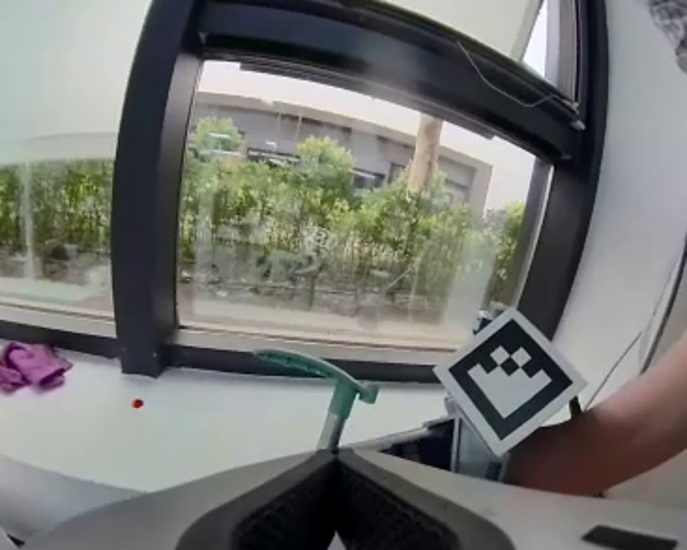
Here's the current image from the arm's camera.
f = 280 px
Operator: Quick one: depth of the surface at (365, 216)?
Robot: 0.61 metres
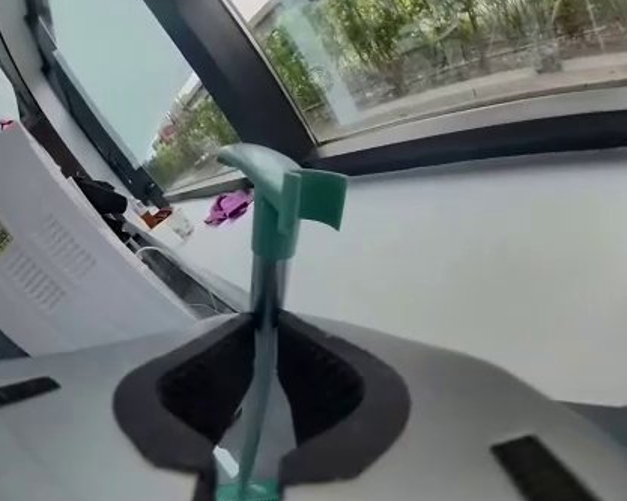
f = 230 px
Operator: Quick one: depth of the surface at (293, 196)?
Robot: 0.09 metres
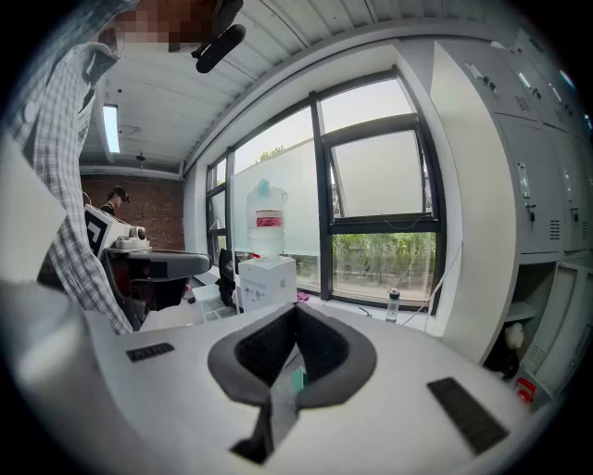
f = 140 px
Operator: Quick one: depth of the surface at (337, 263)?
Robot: 1.28 metres
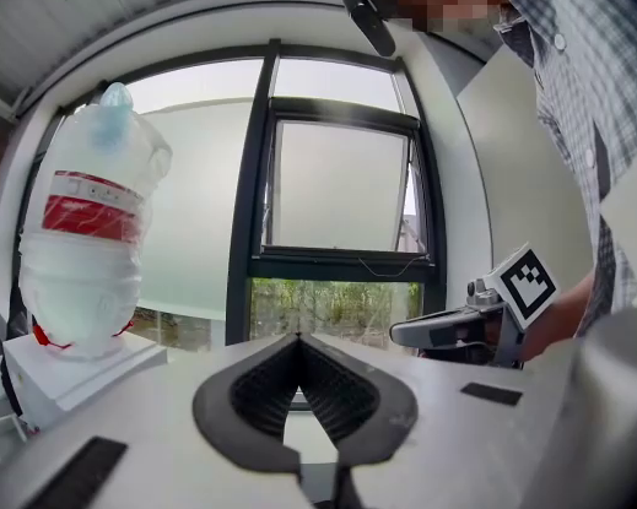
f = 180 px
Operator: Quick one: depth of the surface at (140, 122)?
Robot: 0.21 metres
